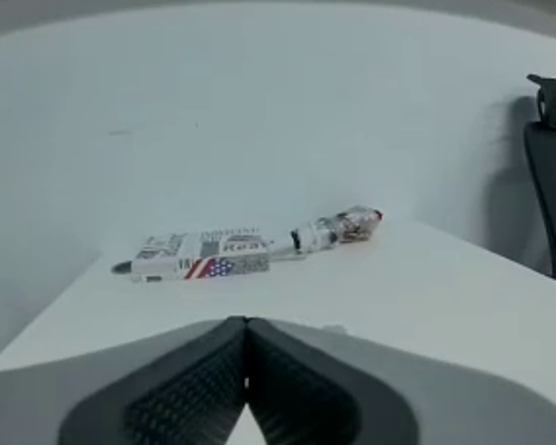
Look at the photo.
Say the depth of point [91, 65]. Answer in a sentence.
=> From the lens, point [91, 65] is about 536 millimeters away.
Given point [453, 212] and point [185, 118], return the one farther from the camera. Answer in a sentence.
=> When point [453, 212] and point [185, 118] are compared by camera distance, the farther is point [453, 212].
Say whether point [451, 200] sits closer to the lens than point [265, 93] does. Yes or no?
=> no
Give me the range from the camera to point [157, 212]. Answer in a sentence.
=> From the lens, point [157, 212] is about 654 millimeters away.
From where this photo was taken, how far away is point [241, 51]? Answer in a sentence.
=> The range from the camera to point [241, 51] is 600 millimeters.
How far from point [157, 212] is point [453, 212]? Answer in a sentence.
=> The vector from point [453, 212] to point [157, 212] has a length of 814 millimeters.
